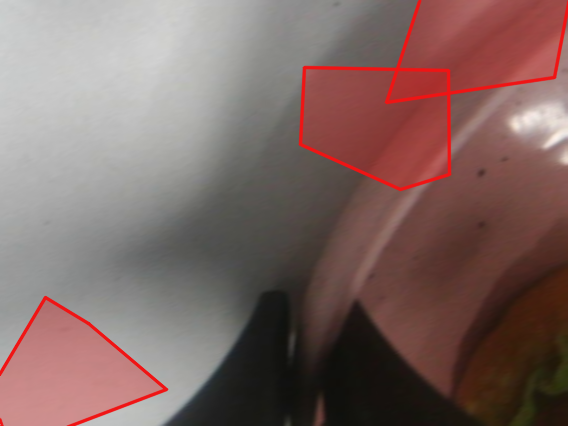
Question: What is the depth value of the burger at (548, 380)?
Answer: 12.5 centimetres from the camera.

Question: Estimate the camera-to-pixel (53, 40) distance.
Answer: Looks like 8.5 centimetres.

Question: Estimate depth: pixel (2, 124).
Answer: 9.0 centimetres.

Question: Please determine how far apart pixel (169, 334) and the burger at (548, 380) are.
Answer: Somewhere around 8.8 centimetres.

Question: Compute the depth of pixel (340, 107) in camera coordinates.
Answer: It's about 10.3 centimetres away.

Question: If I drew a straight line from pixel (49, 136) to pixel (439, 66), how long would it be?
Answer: Estimated: 7.4 centimetres.

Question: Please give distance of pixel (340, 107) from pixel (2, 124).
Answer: Roughly 6.0 centimetres.

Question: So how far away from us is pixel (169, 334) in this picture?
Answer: Looks like 11.9 centimetres.

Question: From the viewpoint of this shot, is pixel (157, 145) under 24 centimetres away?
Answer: yes

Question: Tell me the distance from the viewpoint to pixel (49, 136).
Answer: Somewhere near 9.2 centimetres.

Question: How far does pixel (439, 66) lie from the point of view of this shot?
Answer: 10.4 centimetres, roughly.

